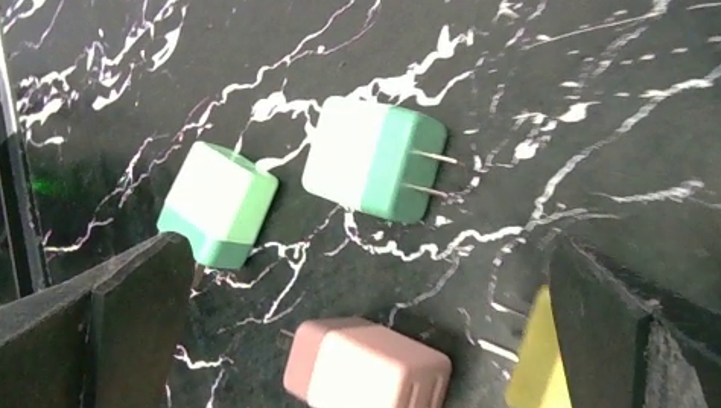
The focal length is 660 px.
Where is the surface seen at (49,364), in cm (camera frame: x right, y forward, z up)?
(-4.2, 9.3, -2.2)

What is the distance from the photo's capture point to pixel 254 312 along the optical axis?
30.4cm

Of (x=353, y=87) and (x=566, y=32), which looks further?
(x=353, y=87)

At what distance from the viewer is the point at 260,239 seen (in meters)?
0.308

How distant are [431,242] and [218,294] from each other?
11.6 cm

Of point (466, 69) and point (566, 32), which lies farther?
point (466, 69)

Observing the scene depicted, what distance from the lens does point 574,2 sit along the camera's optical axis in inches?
9.21

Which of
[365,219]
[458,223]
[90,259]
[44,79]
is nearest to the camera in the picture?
[458,223]

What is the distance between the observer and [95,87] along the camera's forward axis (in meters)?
0.397

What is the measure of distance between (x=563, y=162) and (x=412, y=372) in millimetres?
90

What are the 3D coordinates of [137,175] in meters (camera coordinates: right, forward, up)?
(-0.120, 0.364, 0.016)

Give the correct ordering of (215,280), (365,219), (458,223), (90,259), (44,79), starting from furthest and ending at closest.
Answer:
1. (44,79)
2. (90,259)
3. (215,280)
4. (365,219)
5. (458,223)

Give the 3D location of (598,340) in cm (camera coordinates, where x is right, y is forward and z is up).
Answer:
(4.1, 11.3, -2.3)

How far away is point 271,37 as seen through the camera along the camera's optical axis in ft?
1.047

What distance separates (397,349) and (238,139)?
0.472ft

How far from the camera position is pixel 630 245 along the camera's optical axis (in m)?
0.214

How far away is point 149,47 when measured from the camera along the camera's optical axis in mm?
373

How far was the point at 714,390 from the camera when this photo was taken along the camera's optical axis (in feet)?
0.234

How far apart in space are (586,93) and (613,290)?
14.0 cm

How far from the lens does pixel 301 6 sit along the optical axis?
12.22 inches

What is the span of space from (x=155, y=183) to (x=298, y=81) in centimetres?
10.4

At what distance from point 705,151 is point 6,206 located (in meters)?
0.402
